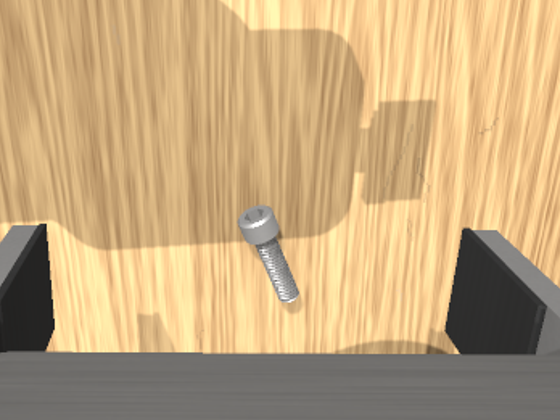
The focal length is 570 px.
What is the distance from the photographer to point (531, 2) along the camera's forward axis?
0.143 meters

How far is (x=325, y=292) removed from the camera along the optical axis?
16.6cm

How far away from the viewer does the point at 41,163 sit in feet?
0.421

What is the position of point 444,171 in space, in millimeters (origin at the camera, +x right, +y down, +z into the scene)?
(43, -11, 158)

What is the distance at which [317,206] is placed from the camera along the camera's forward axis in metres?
0.153

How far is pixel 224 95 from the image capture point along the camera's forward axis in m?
0.133

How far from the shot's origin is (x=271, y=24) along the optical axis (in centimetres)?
12.8

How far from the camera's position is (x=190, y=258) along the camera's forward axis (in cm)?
15.0

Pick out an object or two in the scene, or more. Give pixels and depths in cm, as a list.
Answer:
- bolt (263, 237): 14.2 cm

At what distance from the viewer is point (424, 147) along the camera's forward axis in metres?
0.153
